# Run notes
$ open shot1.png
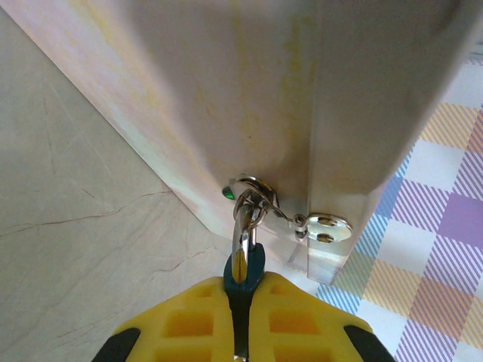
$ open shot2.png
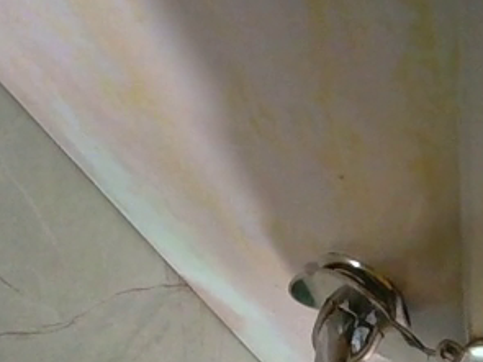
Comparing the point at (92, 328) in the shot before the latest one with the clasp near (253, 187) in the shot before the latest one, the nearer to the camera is the clasp near (253, 187) in the shot before the latest one.
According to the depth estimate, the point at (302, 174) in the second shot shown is 7 centimeters from the camera.
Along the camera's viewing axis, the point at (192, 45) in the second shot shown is 6 centimeters out.
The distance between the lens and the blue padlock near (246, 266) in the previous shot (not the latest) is 8 centimeters.
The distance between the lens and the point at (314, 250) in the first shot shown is 12 centimeters.
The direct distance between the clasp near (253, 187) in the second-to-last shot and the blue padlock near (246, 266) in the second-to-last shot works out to 2 centimeters.
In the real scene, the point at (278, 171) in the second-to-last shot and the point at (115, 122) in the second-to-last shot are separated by 6 centimeters, point to point.
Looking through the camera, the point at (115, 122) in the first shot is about 10 centimeters away.
